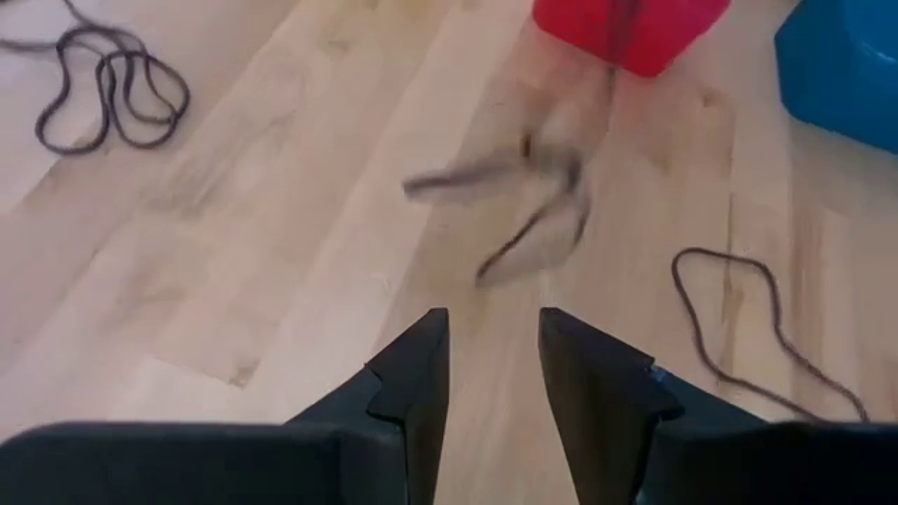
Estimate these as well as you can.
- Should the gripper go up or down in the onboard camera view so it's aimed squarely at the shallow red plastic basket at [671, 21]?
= up
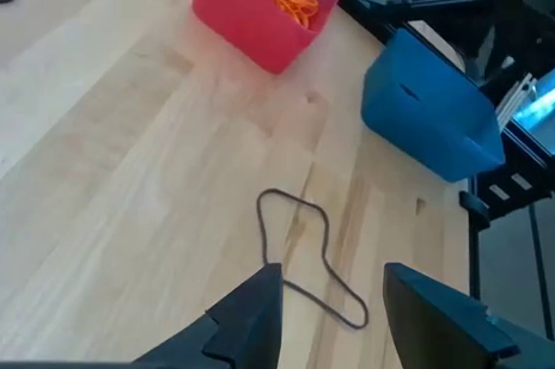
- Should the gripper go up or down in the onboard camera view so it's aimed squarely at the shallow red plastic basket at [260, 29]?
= up
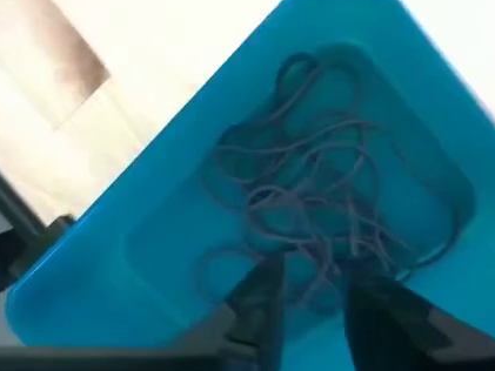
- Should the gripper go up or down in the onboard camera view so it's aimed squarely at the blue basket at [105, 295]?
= down
